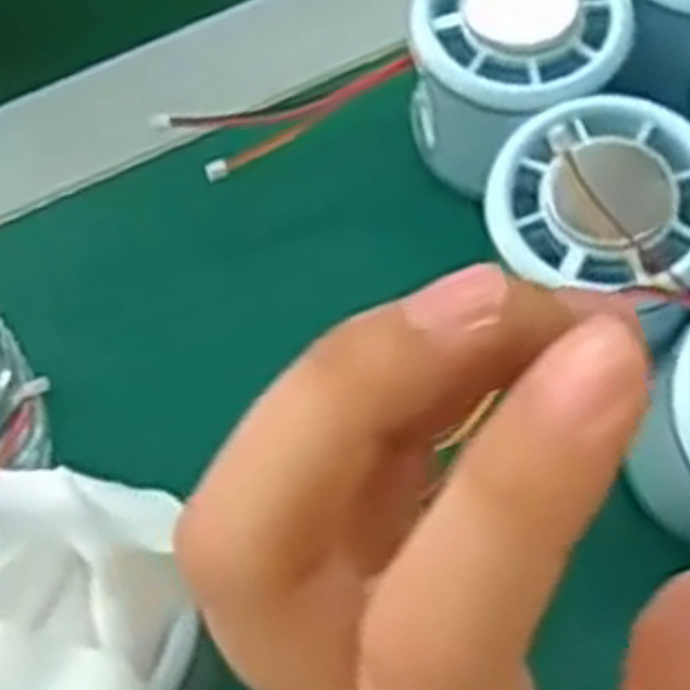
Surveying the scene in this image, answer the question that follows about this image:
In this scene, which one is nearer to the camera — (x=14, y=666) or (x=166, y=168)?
(x=14, y=666)

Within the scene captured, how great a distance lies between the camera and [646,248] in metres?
0.328

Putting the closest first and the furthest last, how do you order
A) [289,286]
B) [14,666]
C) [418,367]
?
[418,367]
[14,666]
[289,286]

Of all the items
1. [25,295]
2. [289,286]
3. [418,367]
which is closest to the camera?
[418,367]

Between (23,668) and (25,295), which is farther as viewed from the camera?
(25,295)

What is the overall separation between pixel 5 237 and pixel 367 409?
214 millimetres

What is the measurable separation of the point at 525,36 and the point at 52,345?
150mm

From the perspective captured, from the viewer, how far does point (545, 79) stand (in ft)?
1.164

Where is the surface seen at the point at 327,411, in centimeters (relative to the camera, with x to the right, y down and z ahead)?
(-0.2, 0.8, 16.7)

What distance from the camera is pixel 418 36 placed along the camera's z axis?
35.9cm

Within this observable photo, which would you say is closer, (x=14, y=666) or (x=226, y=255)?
(x=14, y=666)

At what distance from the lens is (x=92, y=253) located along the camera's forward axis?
1.227 feet

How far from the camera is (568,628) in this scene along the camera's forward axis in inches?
14.21

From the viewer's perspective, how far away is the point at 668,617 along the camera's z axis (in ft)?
0.604

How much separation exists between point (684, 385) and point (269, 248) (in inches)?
5.47

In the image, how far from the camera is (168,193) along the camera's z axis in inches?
15.01

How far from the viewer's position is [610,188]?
33.2 cm

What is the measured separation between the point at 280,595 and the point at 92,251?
0.217 m

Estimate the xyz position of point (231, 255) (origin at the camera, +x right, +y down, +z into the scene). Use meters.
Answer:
(-0.033, -0.026, 0.396)

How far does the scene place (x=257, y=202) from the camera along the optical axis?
396mm

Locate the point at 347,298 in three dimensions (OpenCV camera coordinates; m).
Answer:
(0.001, -0.014, 0.416)

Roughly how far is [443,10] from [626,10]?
48mm

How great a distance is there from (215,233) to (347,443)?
0.232m
